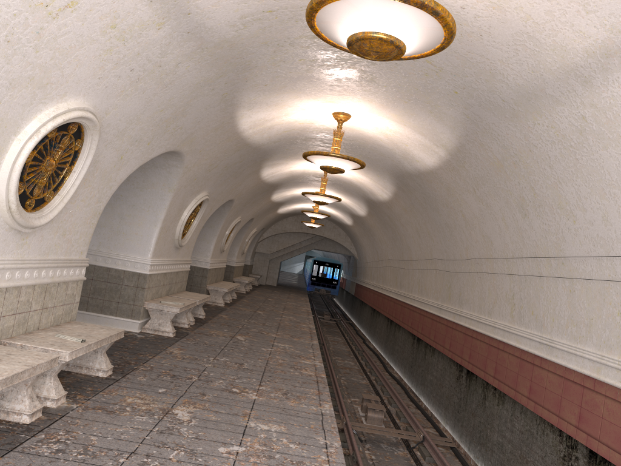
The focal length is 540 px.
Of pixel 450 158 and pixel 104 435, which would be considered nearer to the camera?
pixel 104 435

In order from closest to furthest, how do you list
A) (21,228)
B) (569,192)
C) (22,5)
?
(22,5) < (21,228) < (569,192)

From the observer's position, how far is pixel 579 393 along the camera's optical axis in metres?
5.65

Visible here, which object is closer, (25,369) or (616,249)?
(25,369)

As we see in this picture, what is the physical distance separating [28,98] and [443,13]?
2979 millimetres

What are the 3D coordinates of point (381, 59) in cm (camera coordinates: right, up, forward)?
(48, 118, 364)

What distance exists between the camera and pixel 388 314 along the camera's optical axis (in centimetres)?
1746

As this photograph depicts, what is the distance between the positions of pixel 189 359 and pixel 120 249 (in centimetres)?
255

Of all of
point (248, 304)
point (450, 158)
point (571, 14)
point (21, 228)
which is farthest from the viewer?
point (248, 304)

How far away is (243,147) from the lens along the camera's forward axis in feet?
31.7

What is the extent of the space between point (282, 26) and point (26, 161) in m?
2.66

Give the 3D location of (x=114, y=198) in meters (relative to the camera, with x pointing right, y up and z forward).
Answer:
(-3.23, 0.57, 8.88)

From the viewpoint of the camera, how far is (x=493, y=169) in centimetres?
699

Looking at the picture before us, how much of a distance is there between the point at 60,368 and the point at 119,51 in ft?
9.21

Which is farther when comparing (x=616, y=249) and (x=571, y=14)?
(x=616, y=249)

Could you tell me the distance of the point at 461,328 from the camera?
9.84 meters

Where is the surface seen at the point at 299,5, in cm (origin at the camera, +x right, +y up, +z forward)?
(-10, 207, 489)

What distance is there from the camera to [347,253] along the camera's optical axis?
98.7 ft

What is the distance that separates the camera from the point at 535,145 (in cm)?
567

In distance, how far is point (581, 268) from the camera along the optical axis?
226 inches

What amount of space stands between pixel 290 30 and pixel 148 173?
404 centimetres

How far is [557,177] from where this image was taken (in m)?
5.65

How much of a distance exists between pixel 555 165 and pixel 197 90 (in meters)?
3.98
